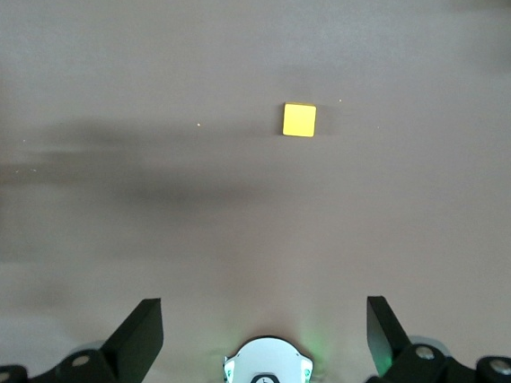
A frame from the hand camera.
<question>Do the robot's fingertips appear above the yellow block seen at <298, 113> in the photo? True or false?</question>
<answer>false</answer>
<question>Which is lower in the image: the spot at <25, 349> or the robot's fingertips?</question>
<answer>the spot at <25, 349></answer>
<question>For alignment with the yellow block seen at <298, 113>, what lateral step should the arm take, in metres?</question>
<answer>right 0.032 metres</answer>
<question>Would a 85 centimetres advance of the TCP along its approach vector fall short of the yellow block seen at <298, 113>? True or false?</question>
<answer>false</answer>
